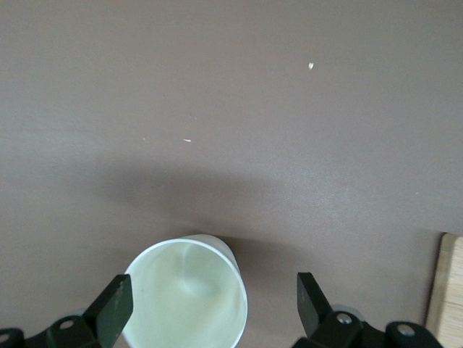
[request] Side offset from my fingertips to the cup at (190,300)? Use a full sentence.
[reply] The sideways correction needed to align the end effector with the cup at (190,300) is 1 inch left.
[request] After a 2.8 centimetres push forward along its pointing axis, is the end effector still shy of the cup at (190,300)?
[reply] Yes.
